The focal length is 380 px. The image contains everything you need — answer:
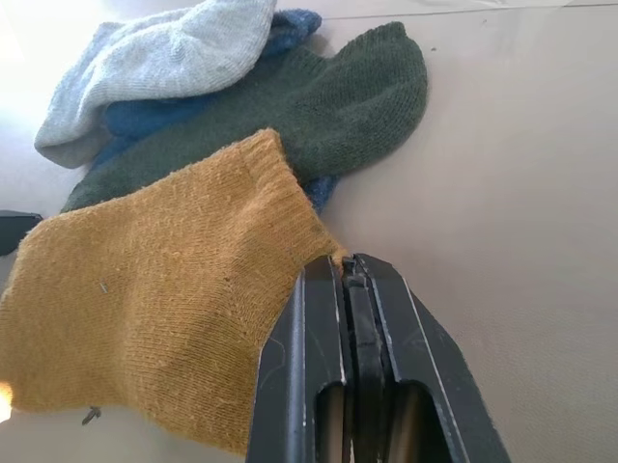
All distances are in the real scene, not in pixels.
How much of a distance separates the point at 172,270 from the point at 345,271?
0.05m

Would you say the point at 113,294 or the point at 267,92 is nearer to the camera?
the point at 113,294

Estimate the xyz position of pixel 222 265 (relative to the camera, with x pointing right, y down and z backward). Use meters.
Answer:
(-0.022, 0.009, -0.100)

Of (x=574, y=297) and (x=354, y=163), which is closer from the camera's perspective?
(x=574, y=297)

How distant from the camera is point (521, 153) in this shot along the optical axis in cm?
12.2

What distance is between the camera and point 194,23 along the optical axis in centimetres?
16.8

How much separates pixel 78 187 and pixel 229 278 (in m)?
0.11

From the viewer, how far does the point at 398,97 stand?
0.446 feet

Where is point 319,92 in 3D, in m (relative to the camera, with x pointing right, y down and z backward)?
(0.006, -0.056, -0.151)

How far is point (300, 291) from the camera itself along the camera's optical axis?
76 mm

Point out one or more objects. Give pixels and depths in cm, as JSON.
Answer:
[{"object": "mustard-yellow sock", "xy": [164, 328], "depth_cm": 10.2}]

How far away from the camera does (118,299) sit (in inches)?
4.68

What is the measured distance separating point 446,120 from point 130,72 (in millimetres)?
138

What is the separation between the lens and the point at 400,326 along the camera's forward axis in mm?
66

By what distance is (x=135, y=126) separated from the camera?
0.582ft

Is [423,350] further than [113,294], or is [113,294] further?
[113,294]

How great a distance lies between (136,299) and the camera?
113 millimetres

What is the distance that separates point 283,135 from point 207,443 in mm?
102
